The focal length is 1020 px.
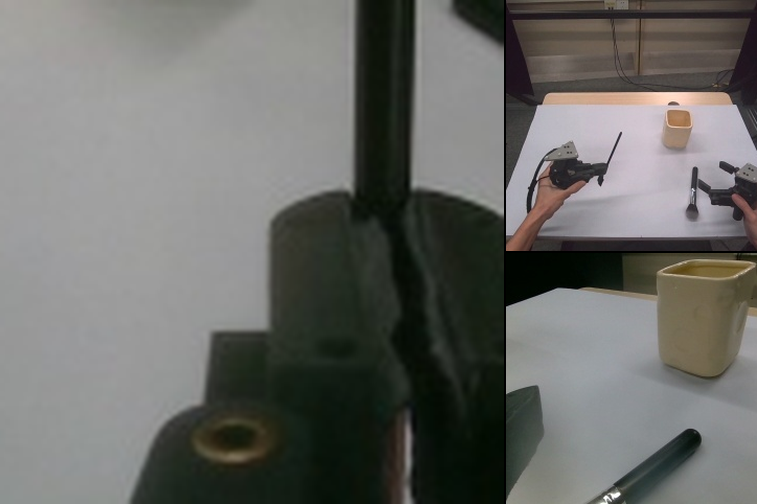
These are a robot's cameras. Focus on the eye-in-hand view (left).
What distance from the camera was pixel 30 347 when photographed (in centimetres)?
23.7

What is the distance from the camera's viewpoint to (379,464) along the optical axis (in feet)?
0.257

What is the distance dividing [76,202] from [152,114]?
4.5cm

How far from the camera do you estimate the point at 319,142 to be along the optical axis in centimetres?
30.8

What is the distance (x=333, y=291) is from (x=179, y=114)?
22.9 cm

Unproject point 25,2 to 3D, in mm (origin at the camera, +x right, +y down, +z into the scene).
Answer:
(-74, -82, 331)

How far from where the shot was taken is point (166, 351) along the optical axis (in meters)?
0.243

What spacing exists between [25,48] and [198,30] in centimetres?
5.8

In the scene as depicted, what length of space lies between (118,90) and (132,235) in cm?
6.1

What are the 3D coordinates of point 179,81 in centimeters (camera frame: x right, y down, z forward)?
(-2.2, -5.3, 31.6)

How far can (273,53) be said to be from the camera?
336 millimetres

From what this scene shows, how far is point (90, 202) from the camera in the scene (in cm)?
27.3

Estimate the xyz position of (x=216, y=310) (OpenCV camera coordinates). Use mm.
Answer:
(-9, 14, 255)

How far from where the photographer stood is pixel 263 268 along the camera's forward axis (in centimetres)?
26.8

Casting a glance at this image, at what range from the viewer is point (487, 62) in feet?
1.171

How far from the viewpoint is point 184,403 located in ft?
0.765

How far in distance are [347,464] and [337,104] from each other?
255 mm
